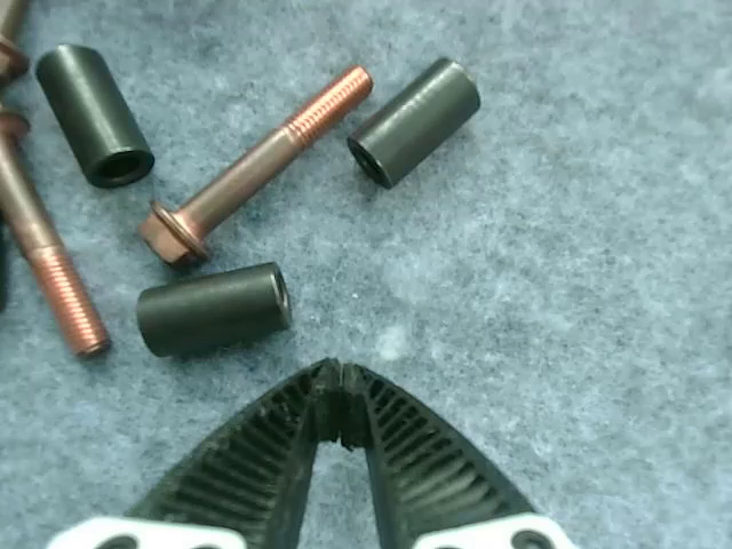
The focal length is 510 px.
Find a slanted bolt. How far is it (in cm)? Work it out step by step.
Pixel: (257, 154)
Opposite edges: (152, 248), (341, 118)
Apparent span = √((341 − 152)² + (248 − 118)²) = 229 px
Actual span ≈ 6.1 cm
Distance from the camera = focal length × actual span / apparent span = 510 × 6.1 / 229 = 13.6 cm
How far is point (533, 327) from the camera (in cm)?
13.9
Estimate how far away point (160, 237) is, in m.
0.129
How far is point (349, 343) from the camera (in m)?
0.137
